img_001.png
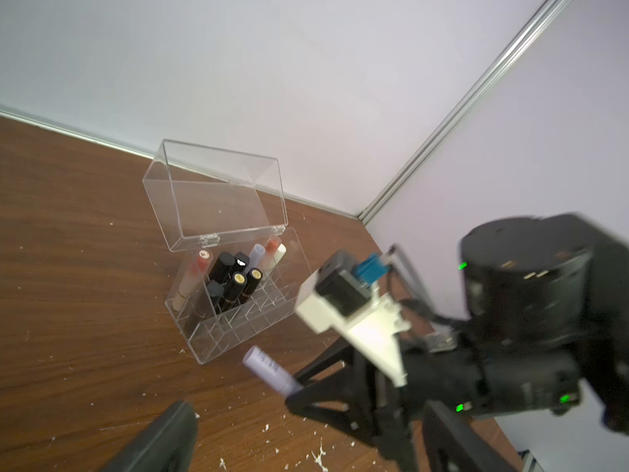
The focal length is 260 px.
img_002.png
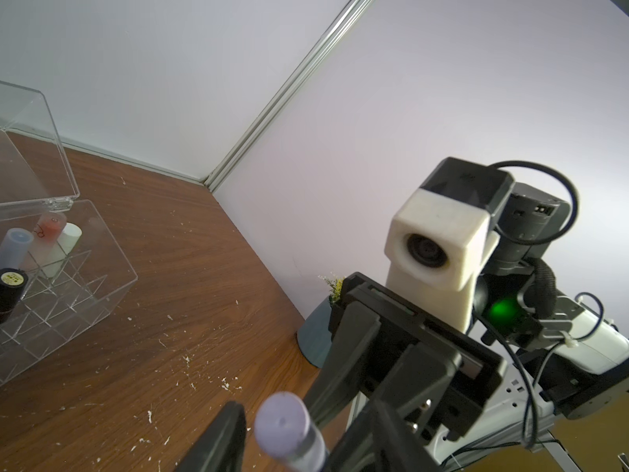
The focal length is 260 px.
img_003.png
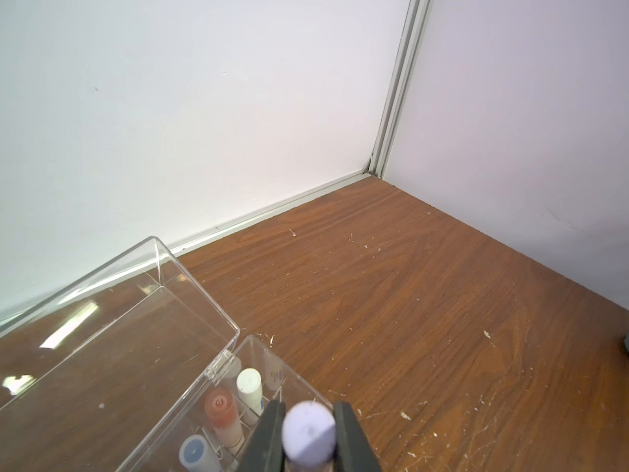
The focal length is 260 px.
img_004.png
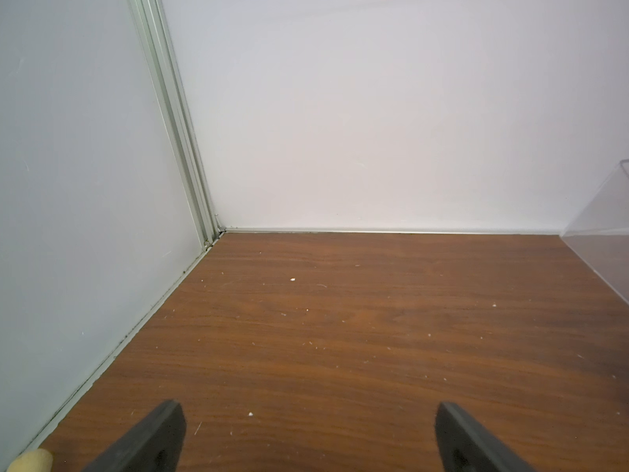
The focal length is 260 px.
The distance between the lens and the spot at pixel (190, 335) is 11.4 inches.
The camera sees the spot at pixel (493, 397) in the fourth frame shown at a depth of 8.4 inches.
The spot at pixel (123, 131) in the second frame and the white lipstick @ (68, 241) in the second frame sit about 14.9 inches from each other.
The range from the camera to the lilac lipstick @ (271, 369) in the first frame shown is 9.0 inches.
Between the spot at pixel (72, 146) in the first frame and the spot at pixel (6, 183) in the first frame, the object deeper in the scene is the spot at pixel (72, 146) in the first frame.
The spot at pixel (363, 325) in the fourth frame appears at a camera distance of 11.3 inches.
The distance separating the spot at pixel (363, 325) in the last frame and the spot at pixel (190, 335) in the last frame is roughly 7.7 inches.
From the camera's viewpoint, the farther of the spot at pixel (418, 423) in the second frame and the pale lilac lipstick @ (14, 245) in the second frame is the pale lilac lipstick @ (14, 245) in the second frame.
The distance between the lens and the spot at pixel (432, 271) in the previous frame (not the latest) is 16.6 inches.
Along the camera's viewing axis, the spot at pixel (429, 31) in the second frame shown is 26.7 inches out.
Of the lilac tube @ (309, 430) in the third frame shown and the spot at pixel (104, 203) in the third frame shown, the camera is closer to the lilac tube @ (309, 430) in the third frame shown.
